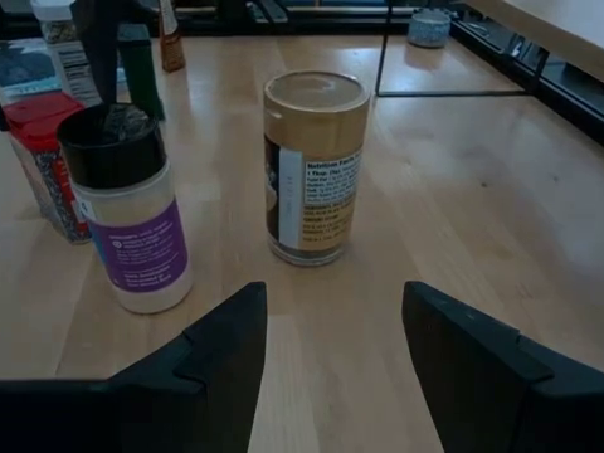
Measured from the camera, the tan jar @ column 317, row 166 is 22.4 cm away.
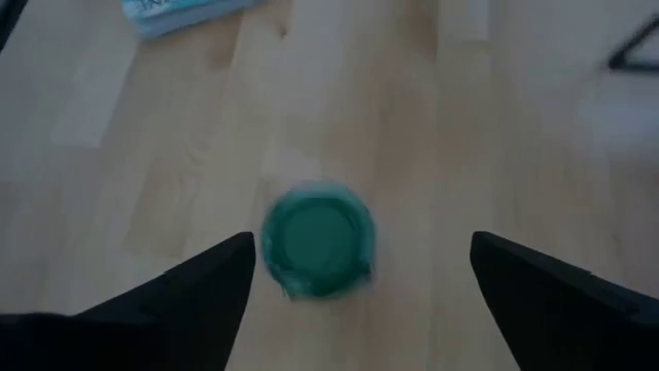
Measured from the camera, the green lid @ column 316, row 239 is 12.7 cm away.
